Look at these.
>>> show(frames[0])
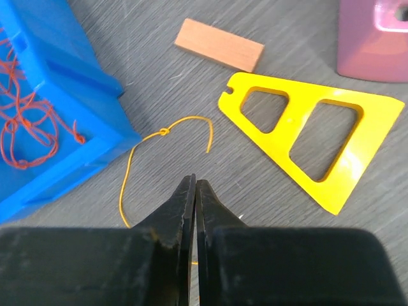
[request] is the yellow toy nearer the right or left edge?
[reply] Right
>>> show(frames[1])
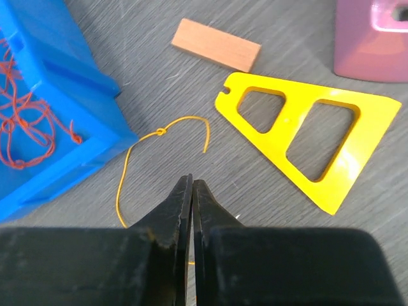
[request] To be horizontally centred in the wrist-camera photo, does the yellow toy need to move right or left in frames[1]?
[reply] Left
